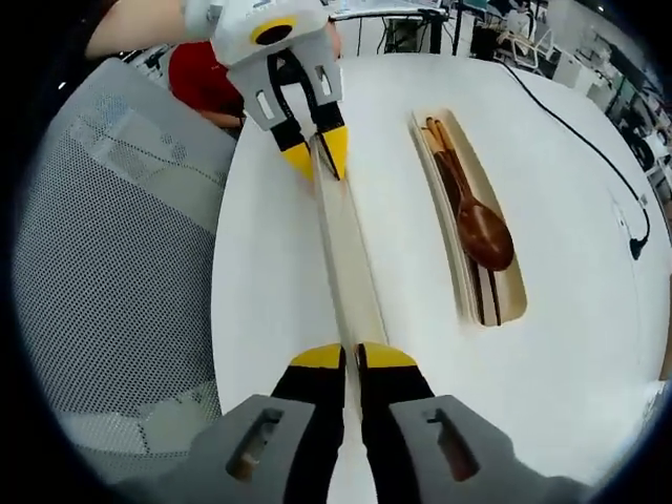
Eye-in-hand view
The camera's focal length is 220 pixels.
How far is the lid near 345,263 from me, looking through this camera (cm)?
15.1 cm

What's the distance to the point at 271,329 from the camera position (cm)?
16.8 cm

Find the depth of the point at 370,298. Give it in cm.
15.3 cm

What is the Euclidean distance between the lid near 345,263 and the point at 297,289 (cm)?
5.4 cm

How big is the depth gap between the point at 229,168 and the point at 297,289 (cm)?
9.2 cm

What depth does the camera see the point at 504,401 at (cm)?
11.3 cm

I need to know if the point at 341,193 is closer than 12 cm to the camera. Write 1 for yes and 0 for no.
0

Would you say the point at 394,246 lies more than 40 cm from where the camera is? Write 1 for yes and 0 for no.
0

